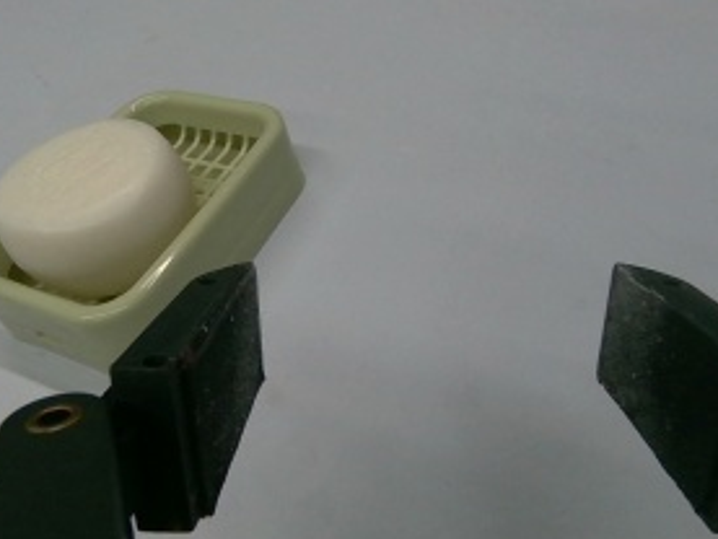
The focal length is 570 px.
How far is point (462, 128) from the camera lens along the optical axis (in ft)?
0.87

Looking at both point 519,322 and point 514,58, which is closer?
point 519,322

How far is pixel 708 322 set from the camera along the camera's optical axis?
0.248 ft

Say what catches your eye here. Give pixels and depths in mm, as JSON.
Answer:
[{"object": "soap", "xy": [94, 206], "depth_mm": 187}, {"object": "dish", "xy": [260, 187], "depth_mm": 226}]

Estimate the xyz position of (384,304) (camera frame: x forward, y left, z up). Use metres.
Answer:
(0.207, -0.010, -0.013)

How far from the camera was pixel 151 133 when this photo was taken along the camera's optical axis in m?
0.21

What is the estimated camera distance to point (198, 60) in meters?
0.35

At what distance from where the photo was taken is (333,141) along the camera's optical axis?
27.5 centimetres

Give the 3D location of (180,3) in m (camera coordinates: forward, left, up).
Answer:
(0.402, 0.124, 0.186)

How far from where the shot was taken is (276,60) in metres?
0.33

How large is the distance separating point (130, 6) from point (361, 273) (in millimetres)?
315

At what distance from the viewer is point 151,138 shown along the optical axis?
0.20 m

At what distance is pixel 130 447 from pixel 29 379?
0.554 feet

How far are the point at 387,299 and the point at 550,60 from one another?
0.17 metres

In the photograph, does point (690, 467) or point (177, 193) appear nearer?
point (690, 467)

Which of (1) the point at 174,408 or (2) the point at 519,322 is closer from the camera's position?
(1) the point at 174,408

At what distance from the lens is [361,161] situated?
26.1 centimetres
